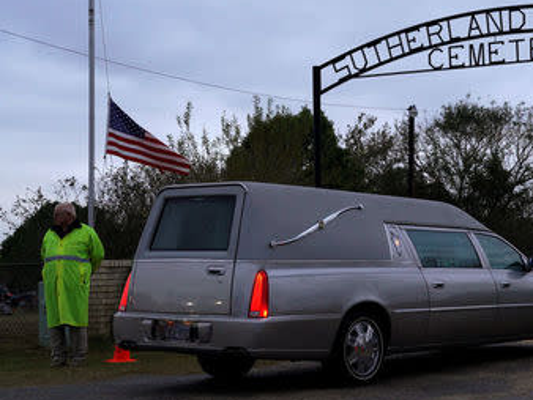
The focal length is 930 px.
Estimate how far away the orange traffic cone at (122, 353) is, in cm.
1128.1
